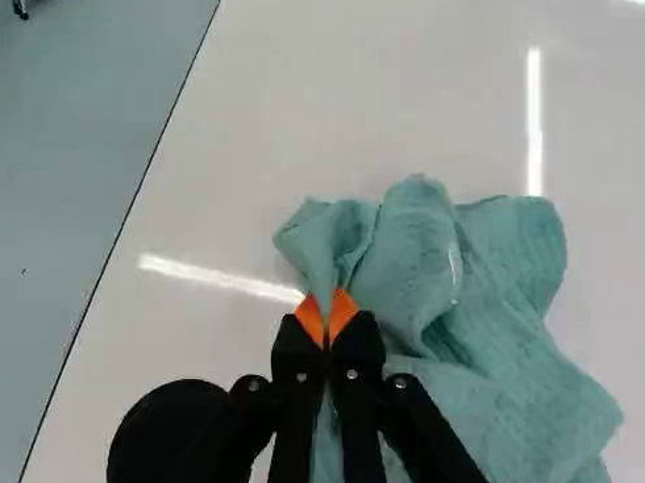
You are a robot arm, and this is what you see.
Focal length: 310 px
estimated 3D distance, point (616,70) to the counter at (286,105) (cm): 32.4
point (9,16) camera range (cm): 150.7
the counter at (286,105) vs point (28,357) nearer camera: counter at (286,105)
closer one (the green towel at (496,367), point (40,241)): green towel at (496,367)
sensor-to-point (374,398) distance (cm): 11.8
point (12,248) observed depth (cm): 105.9
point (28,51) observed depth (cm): 141.0
